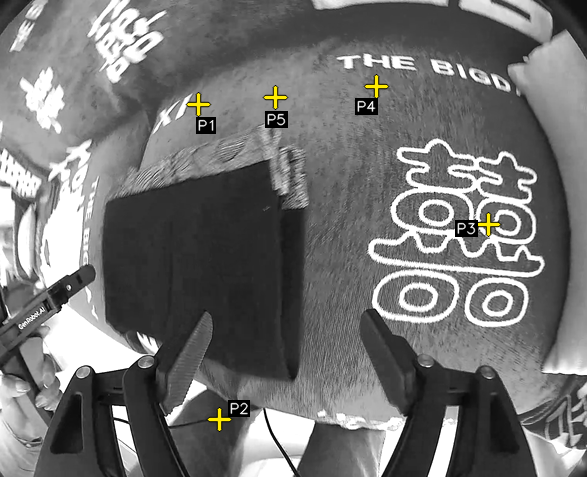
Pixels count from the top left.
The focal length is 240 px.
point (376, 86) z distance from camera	21.2 cm
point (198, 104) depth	31.0 cm
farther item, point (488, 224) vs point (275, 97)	point (275, 97)
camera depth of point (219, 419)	33.5 cm
